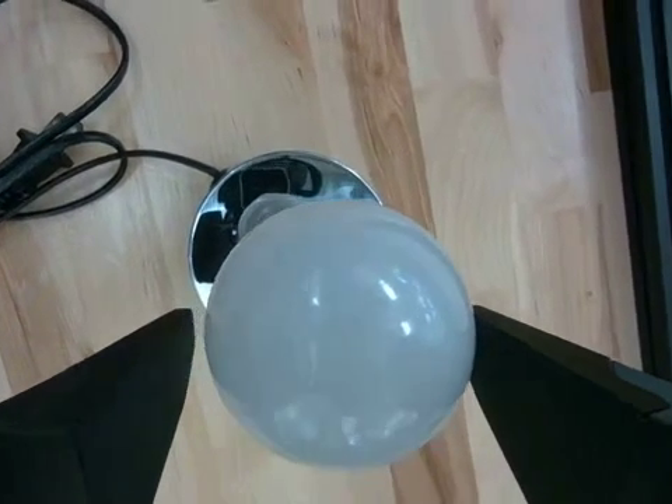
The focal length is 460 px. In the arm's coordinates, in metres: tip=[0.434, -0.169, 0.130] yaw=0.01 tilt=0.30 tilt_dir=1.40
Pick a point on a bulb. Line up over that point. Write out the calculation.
Bulb: pixel (339, 338)
Where the gripper would land: (339, 327)
Error right in the picture: about -0.004 m
Error up in the picture: about 0.003 m
Picture right, in the arm's axes = (cos(yaw), sin(yaw)) = (cos(0.01), sin(0.01)) = (1.000, 0.010)
Picture up, in the arm's axes = (-sin(yaw), cos(yaw)) = (-0.010, 1.000)
Move = error right * picture right + error up * picture up = -0.004 * (1.000, 0.010) + 0.003 * (-0.010, 1.000) = (-0.004, 0.003) m
New position = tip + move = (0.434, -0.169) + (-0.004, 0.003) = (0.430, -0.166) m
Distance to move = sqrt((-0.004)^2 + 0.003^2) = 0.005 m
Lined up before the move (within 0.02 m)? 0.005 < 0.02, so yes
